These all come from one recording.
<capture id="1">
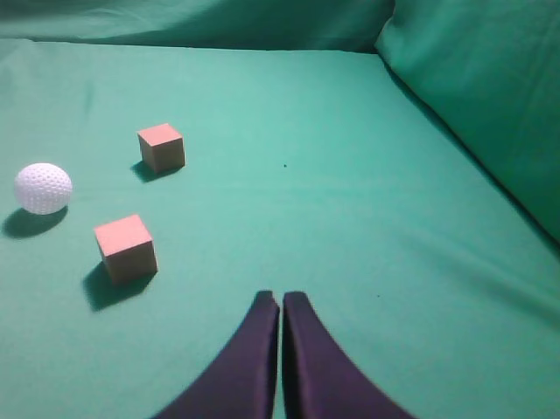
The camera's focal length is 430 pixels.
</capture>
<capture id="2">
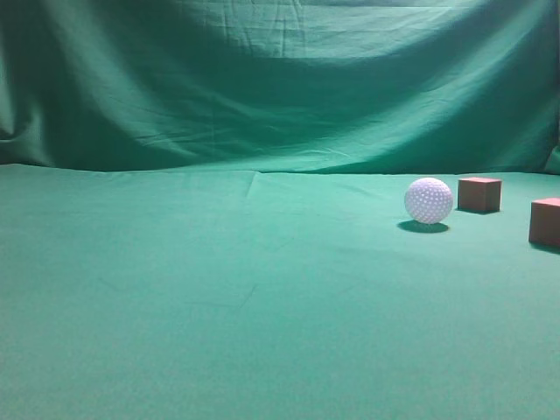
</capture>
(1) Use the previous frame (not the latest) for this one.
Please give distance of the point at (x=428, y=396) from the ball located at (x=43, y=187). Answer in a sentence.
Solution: The distance from the point at (x=428, y=396) to the ball located at (x=43, y=187) is 29.0 cm.
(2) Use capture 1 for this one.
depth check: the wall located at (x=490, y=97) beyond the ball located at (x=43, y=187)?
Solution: yes
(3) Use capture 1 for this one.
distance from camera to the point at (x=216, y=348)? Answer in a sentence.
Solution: Looking through the camera, the point at (x=216, y=348) is about 25.3 cm away.
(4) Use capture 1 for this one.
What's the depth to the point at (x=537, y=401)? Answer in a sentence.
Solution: The range from the camera to the point at (x=537, y=401) is 23.8 cm.
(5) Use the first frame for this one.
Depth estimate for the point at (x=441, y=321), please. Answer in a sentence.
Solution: The point at (x=441, y=321) has a depth from the camera of 27.8 cm.
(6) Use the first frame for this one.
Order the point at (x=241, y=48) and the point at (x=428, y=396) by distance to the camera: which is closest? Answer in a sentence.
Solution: Comparing the point at (x=241, y=48) and the point at (x=428, y=396), the smaller distance from the camera belongs to the point at (x=428, y=396).
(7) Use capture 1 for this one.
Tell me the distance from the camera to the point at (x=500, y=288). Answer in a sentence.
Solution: The camera sees the point at (x=500, y=288) at a depth of 30.3 cm.
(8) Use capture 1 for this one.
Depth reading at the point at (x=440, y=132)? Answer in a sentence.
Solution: The distance between the camera and the point at (x=440, y=132) comes out to 48.3 cm.
